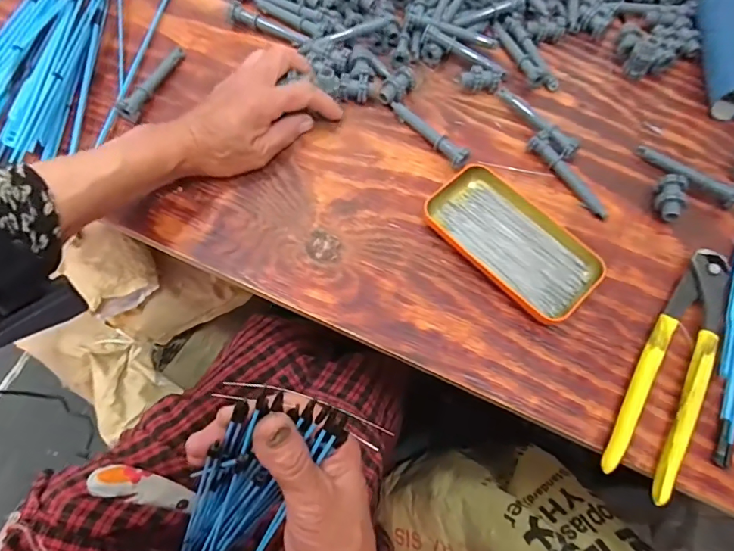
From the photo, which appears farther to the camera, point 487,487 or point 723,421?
point 487,487

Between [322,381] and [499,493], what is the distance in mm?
324

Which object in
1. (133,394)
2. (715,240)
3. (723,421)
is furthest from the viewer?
(133,394)

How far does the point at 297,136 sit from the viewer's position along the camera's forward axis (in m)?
0.434

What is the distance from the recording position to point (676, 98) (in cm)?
48.4

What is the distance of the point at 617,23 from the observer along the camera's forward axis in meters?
0.521

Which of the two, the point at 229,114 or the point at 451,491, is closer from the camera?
the point at 229,114

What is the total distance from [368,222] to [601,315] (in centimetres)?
20.5

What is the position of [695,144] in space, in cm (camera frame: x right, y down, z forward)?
(32.1, -12.9, 45.7)

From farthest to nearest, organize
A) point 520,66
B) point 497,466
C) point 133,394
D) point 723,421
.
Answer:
point 497,466 → point 133,394 → point 520,66 → point 723,421

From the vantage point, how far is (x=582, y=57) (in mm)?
509

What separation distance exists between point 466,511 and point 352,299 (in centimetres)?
52.2

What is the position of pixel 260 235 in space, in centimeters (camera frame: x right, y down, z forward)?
(-9.0, -3.4, 39.5)

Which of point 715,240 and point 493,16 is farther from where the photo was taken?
point 493,16

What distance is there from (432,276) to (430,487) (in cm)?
55.9

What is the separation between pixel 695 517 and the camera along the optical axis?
2.988 ft

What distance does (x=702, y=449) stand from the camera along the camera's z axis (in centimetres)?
33.6

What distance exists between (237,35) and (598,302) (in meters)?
0.447

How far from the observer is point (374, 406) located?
0.586m

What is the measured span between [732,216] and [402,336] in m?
0.329

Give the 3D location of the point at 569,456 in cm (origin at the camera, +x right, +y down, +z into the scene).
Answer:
(41.9, 37.4, 96.7)

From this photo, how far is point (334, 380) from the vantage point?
1.918ft

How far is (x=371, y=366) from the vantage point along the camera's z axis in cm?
61.3
